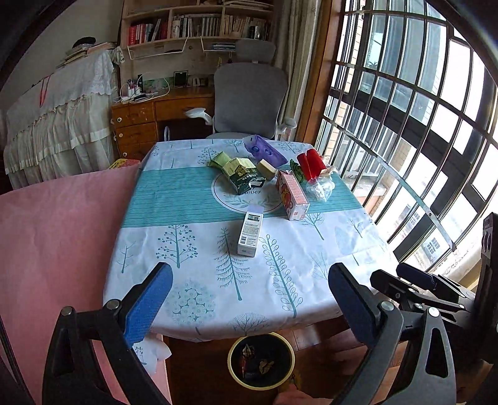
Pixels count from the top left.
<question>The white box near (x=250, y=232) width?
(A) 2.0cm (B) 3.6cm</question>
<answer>B</answer>
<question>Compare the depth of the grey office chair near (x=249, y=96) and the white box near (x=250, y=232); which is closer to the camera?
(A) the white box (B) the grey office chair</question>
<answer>A</answer>
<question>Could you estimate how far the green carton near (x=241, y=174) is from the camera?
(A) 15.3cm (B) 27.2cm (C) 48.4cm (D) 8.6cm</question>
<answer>C</answer>
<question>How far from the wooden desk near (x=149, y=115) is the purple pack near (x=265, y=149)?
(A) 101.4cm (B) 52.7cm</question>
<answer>A</answer>
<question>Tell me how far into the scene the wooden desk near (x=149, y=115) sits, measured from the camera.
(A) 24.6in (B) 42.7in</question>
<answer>B</answer>
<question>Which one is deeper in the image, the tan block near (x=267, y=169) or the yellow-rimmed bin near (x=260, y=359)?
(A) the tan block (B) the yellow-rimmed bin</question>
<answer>B</answer>
